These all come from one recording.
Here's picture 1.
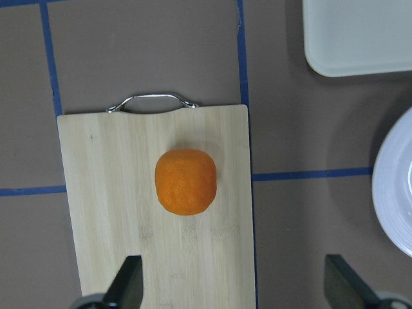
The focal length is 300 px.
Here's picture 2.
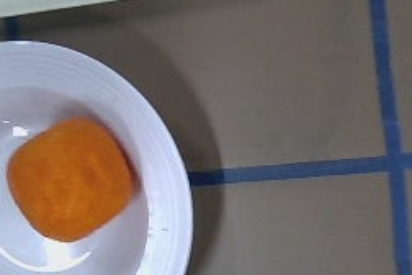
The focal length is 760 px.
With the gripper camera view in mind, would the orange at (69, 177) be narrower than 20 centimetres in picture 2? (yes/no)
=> Yes.
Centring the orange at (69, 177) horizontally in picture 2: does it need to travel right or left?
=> right
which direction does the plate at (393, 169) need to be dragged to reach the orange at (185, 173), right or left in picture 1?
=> left
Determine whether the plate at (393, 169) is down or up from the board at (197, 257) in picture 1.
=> up
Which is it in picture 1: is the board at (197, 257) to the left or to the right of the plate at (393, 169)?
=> left
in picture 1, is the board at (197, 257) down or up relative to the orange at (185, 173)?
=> down
